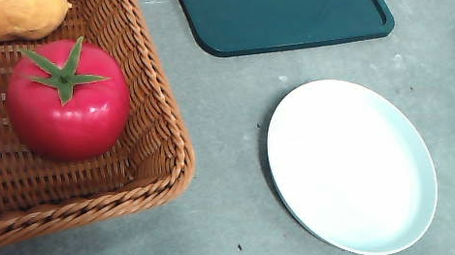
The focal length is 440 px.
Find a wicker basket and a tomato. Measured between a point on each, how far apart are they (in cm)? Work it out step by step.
Wicker basket: at (158, 143), depth ≈ 32.4 cm
Tomato: at (68, 112), depth ≈ 27.7 cm
Difference across the image ≈ 4.7 cm
Depth difference = 32.4 − 27.7 = 4.7 cm
Total distance = √(difference across the image² + depth difference²) = √(4.7² + 4.7²) = 6.6 cm
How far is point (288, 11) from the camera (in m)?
0.50
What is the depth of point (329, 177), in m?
0.42
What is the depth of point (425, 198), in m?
0.45
